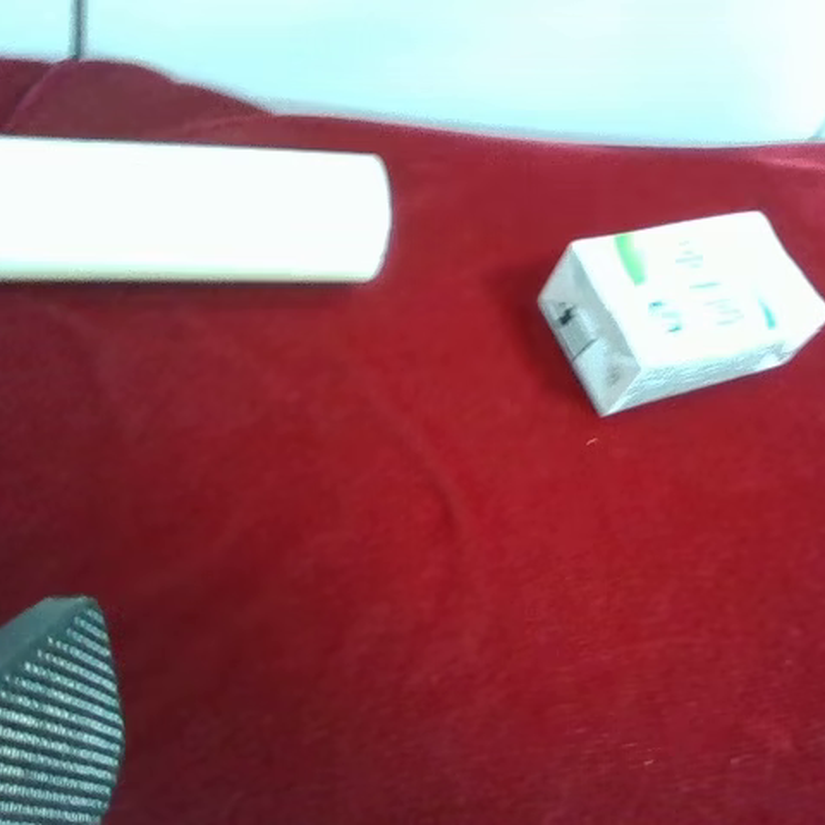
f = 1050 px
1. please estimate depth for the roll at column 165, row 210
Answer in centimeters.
roughly 37.5 centimeters
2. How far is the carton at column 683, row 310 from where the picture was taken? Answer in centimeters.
roughly 43.7 centimeters
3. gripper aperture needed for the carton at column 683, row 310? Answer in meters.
roughly 0.073 meters
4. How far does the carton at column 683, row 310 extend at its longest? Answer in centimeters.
roughly 11.5 centimeters
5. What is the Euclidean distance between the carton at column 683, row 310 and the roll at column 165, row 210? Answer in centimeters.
roughly 20.6 centimeters
